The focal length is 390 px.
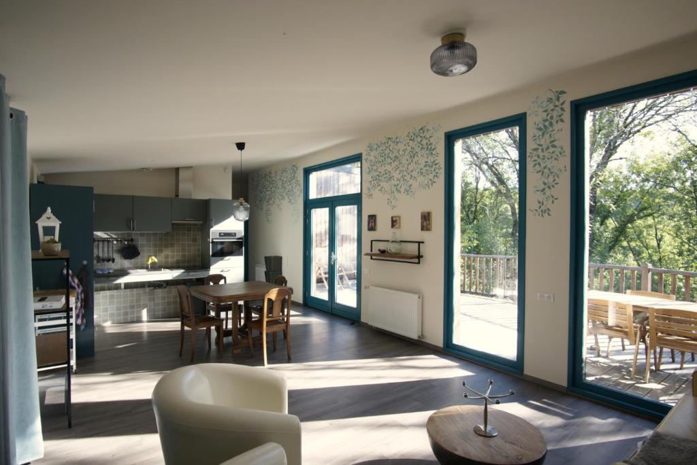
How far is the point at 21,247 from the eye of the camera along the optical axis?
7.68ft

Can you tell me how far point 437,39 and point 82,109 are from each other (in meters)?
3.02

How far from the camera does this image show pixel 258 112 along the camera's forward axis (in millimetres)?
4062

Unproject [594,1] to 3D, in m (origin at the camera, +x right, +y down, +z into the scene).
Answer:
(1.38, -1.29, 2.17)

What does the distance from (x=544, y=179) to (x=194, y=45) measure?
3114 mm

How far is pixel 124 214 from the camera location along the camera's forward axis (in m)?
6.40

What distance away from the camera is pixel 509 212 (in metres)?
4.04

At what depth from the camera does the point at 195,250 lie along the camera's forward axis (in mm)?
7461

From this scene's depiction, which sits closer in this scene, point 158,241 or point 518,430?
point 518,430

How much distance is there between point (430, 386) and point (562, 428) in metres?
1.11

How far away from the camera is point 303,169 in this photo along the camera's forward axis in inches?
286

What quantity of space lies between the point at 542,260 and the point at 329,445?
2502 millimetres

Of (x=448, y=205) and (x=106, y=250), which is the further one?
(x=106, y=250)

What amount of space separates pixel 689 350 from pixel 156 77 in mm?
4412

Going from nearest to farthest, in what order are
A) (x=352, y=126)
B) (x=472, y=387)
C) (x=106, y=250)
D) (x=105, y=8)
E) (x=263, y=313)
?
1. (x=105, y=8)
2. (x=472, y=387)
3. (x=263, y=313)
4. (x=352, y=126)
5. (x=106, y=250)

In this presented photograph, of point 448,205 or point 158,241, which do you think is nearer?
point 448,205

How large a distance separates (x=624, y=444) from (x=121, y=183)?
794cm

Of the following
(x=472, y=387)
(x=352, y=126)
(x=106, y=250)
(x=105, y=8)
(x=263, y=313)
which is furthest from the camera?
(x=106, y=250)

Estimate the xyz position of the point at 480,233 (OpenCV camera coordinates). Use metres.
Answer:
(1.48, 0.01, 4.37)

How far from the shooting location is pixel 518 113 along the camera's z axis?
152 inches

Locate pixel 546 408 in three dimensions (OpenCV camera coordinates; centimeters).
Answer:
(161, 143, 315)

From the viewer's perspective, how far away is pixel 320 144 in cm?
620

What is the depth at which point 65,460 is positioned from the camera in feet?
8.09
